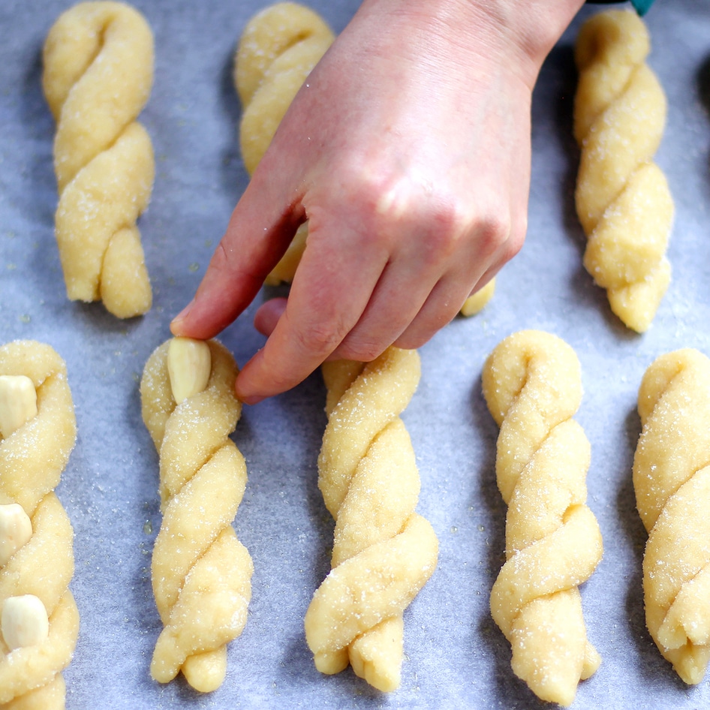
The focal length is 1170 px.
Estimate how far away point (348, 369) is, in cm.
41.5
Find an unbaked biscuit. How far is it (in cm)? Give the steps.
Pixel: (543, 510)
Opposite edges: (530, 330), (558, 702)
Size in the image = √((558 − 530)² + (702 − 330)²) = 373 px
Physical size ≈ 12.5 cm
Depth = focal length × physical size ÷ size in the image = 1170 × 12.5 ÷ 373 = 39.2 cm
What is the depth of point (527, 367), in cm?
42.3
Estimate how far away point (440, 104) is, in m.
0.371
